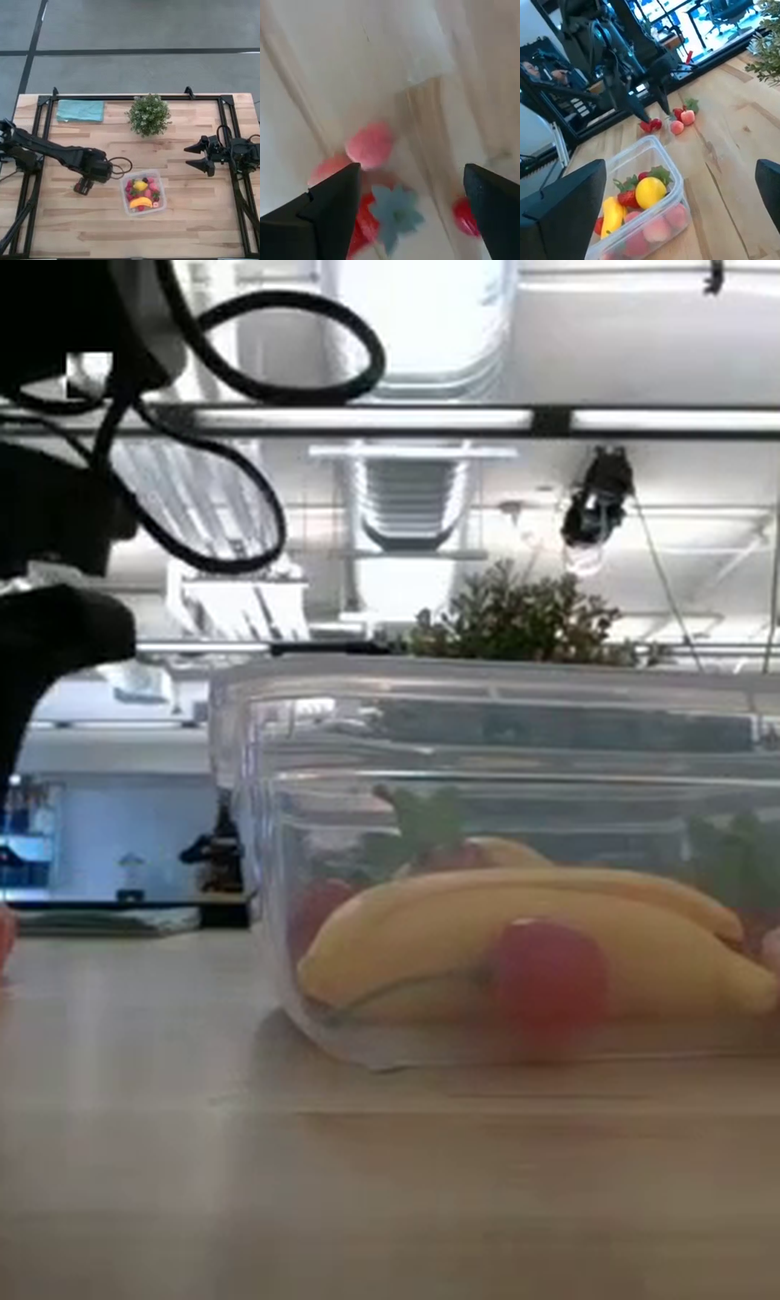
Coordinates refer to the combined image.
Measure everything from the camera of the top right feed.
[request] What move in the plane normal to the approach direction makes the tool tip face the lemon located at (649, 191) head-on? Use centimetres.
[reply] left 3.3 centimeters / down 13.4 centimeters
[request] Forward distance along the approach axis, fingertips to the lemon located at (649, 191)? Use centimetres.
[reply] about 17.2 centimeters
